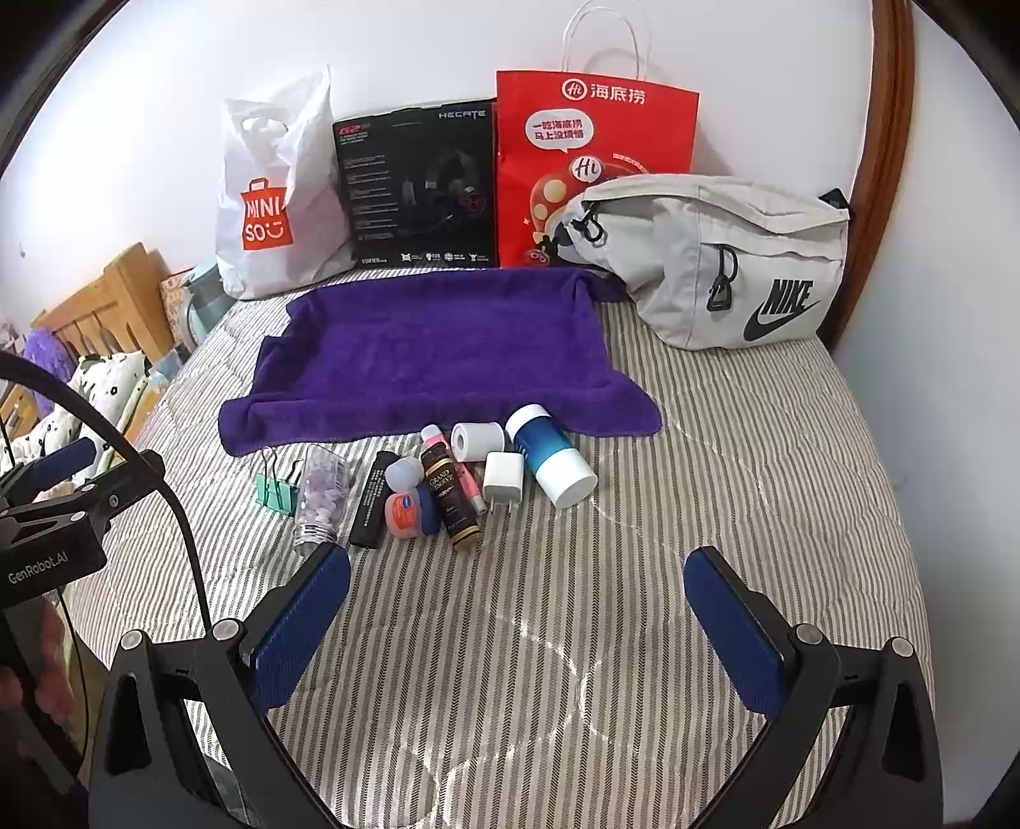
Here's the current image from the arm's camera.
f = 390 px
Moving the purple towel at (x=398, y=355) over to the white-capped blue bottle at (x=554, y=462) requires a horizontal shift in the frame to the right.
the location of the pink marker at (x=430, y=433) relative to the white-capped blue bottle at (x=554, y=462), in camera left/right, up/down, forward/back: 9.4 cm to the left, 2.0 cm up and 4.3 cm forward
